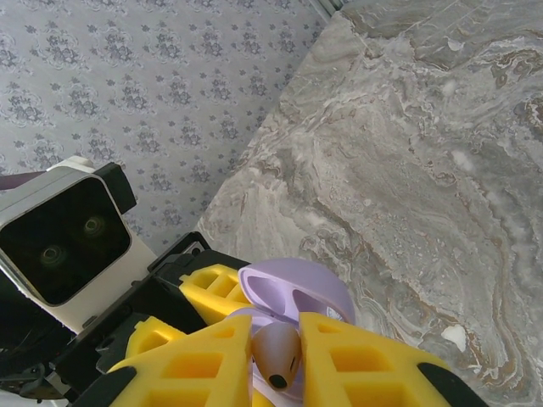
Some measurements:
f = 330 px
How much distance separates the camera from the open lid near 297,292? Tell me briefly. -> It's 10.5 cm away.
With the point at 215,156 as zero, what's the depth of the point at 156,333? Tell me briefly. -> Roughly -61.4 cm.
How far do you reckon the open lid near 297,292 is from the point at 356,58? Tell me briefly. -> Roughly 55.8 cm.
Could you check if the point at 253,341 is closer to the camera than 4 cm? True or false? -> False
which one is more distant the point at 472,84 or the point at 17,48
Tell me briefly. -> The more distant is the point at 17,48.
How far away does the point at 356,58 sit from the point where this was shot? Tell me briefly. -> I'd estimate 56.8 cm.
